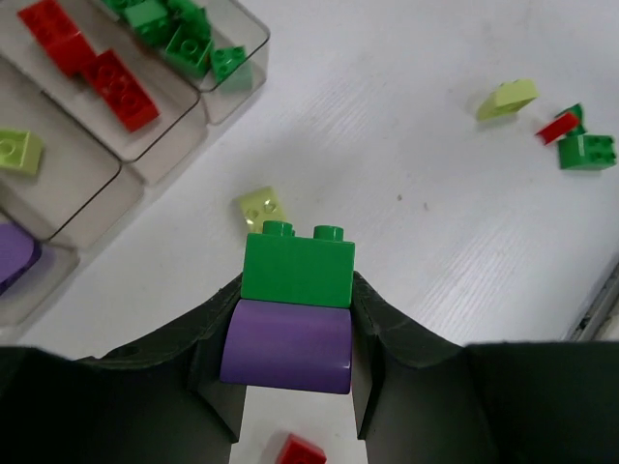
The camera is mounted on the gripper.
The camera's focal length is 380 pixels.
Which would survive longer if the image were gradually cropped from the right: the yellow-green lego at (516, 94) or the purple lego at (282, 345)?
Answer: the purple lego
Suppose someone insists the red lego at (52, 28) is not closer to the camera than the purple lego at (282, 345). Are they wrong or right?
Answer: right
Does a tool sliding straight from the yellow-green lego at (516, 94) to the red lego at (52, 28) move toward the image's right edge?
Answer: no
A gripper starting at the camera moves straight at a fixed speed. Which of the red lego at (52, 28) or the purple lego at (282, 345) takes less time to reach?
Answer: the purple lego
If the red lego at (52, 28) gets towed away from the middle of the image, which side goes last, left or right?
Answer: right
